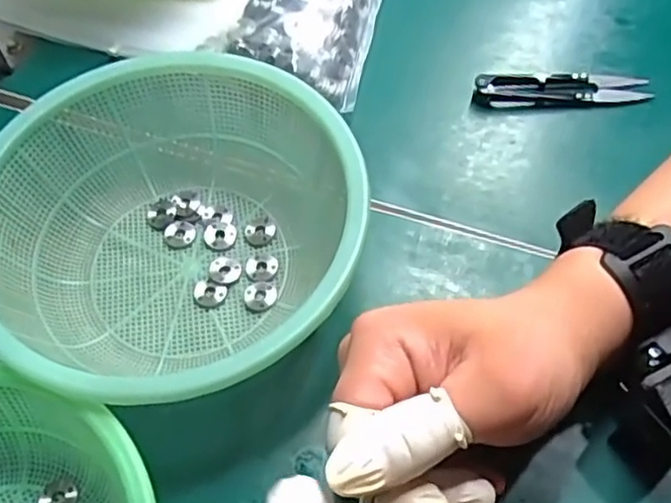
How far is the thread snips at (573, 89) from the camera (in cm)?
40.5
